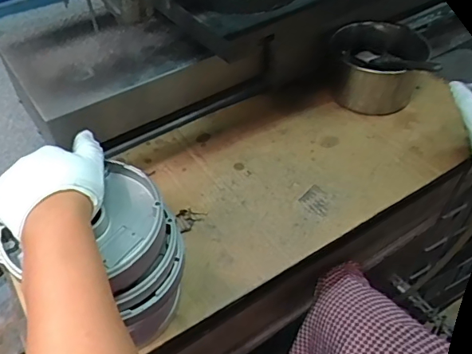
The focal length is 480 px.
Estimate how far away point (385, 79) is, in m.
0.74
